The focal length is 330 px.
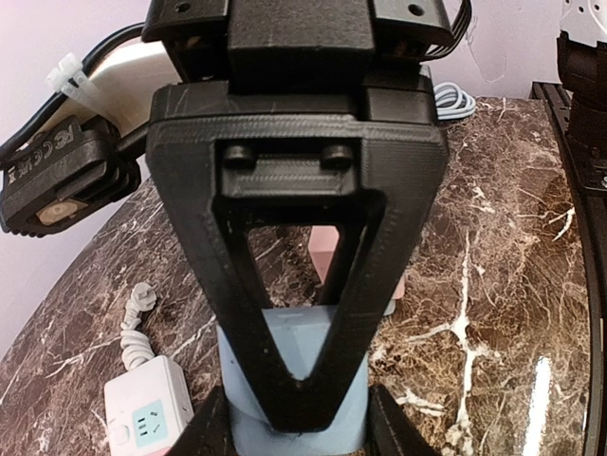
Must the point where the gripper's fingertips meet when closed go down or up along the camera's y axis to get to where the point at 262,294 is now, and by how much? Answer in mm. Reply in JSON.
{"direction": "up", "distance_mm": 34}

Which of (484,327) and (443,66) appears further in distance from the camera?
(443,66)

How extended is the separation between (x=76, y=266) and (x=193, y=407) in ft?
1.26

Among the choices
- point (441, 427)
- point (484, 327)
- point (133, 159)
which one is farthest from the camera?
point (484, 327)

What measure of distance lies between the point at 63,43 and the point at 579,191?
82.3 centimetres

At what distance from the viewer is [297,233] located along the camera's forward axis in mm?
357

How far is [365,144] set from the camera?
2.46 inches

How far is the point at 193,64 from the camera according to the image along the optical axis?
0.207 feet

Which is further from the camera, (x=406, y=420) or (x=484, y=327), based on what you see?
(x=484, y=327)

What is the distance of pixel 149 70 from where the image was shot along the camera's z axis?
0.08 m

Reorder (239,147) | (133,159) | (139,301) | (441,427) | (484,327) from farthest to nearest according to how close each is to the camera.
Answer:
(139,301), (484,327), (441,427), (133,159), (239,147)

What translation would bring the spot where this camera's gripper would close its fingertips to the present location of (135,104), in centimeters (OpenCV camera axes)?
(-5.5, -9.5, 0.0)

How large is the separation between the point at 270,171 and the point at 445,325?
0.714ft

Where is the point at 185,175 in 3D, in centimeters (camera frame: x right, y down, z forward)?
(-2.2, -1.1, 6.3)

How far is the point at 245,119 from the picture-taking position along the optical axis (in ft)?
0.20

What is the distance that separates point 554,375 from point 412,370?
0.361 ft

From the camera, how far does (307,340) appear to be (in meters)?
0.08

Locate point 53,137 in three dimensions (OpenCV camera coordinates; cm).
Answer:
(-7.5, -2.9, 7.9)

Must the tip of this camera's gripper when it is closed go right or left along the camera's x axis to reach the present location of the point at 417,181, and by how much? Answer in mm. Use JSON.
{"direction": "right", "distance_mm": 23}

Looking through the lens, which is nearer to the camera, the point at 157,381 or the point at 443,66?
the point at 157,381

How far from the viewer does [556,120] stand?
0.35m

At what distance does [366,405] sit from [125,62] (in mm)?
121

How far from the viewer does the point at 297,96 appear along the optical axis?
0.06m

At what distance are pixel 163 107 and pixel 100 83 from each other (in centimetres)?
4.1

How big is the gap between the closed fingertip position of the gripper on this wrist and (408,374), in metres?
0.15

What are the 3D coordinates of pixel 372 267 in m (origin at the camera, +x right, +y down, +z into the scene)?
(0.017, 0.008, 0.069)

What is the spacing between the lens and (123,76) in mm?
81
